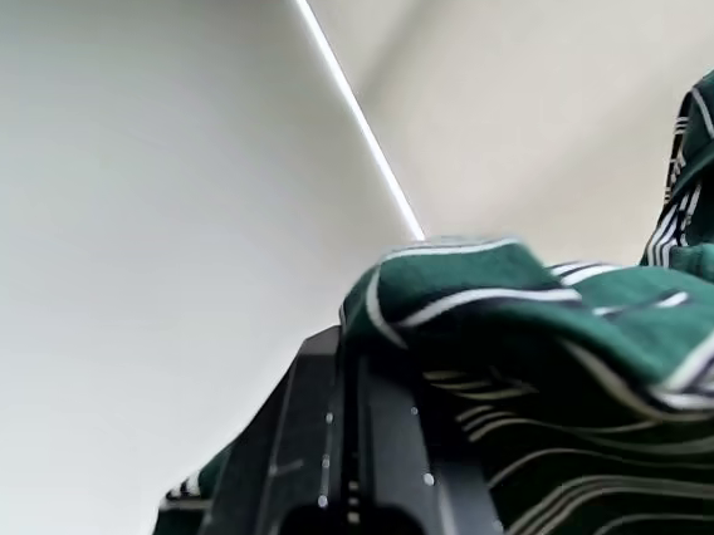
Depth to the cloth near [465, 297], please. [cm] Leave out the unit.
6.6
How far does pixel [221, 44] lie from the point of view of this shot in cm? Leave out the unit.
95.4
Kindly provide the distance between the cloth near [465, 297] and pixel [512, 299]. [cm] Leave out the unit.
0.8
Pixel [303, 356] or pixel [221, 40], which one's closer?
pixel [303, 356]
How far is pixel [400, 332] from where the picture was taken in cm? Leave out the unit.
7.0
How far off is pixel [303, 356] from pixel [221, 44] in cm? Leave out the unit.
109.1
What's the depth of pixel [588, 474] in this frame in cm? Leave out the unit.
7.6
